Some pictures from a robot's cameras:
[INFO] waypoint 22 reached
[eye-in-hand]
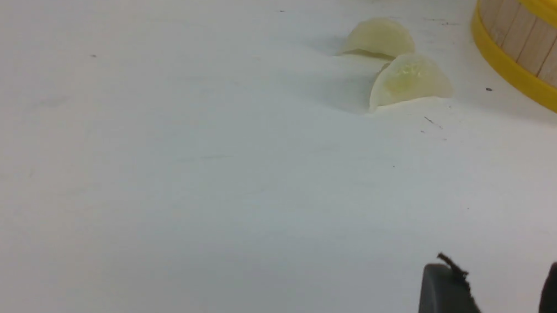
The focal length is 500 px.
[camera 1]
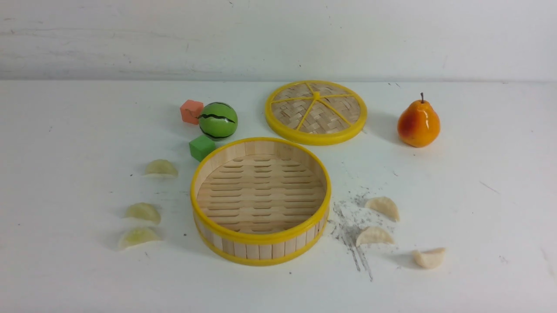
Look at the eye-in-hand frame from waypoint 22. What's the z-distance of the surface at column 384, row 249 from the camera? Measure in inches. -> Around 10.0 inches.
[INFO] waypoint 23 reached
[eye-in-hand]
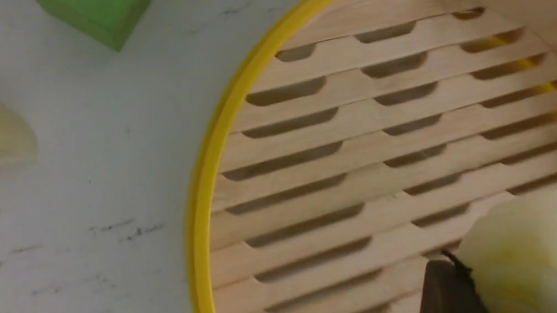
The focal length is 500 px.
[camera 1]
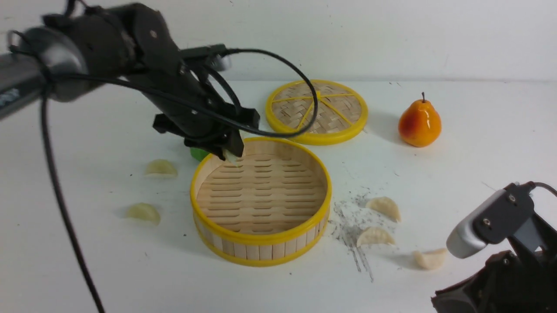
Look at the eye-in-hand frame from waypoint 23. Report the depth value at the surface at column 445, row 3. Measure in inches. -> Roughly 9.0 inches from the viewpoint.
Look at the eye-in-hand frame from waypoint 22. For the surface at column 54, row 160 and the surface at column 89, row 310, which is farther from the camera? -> I think the surface at column 54, row 160.
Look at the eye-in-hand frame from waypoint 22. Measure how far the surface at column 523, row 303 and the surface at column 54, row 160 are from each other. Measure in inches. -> approx 10.3 inches
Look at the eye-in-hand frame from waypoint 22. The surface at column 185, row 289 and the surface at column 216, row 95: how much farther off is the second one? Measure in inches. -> My estimate is 4.1 inches.
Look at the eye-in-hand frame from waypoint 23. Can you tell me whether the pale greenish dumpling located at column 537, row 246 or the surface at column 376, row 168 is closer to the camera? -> The pale greenish dumpling located at column 537, row 246 is closer to the camera.
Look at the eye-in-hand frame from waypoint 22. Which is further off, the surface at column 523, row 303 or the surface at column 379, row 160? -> Looks like the surface at column 379, row 160.
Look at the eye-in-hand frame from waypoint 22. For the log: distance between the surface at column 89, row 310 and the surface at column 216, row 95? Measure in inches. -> That's roughly 6.4 inches.
